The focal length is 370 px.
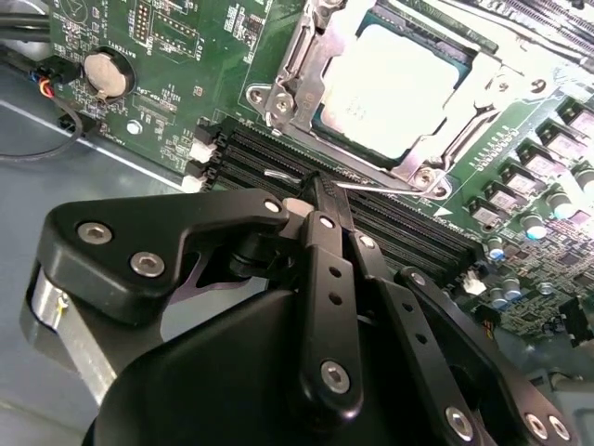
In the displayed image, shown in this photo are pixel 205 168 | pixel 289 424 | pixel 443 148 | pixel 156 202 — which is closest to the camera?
pixel 289 424

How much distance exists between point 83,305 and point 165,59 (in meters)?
0.126

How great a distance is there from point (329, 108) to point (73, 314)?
117mm

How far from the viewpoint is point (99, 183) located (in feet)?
0.590

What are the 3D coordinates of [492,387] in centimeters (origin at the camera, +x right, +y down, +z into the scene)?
(4.9, 4.2, 9.0)

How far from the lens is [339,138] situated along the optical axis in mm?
161

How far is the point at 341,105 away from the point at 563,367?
188 millimetres

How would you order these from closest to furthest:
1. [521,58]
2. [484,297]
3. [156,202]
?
[156,202]
[521,58]
[484,297]

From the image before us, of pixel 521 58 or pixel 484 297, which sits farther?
pixel 484 297

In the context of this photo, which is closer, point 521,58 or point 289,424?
point 289,424

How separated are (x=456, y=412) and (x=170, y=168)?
17.7cm

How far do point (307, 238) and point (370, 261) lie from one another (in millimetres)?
24

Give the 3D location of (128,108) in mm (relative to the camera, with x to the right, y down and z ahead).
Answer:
(-83, -55, 181)

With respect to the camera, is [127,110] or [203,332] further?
[127,110]

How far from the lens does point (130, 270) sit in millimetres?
70

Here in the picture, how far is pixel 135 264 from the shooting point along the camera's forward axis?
0.235 feet

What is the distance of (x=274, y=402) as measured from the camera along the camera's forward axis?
0.208ft

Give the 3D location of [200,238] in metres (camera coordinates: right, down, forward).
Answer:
(-0.024, 0.005, 0.093)

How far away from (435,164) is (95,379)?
0.144 m

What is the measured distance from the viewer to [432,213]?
181 millimetres

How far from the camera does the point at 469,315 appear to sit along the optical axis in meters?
0.220

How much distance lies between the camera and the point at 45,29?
17.5 cm

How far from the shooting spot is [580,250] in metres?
0.175
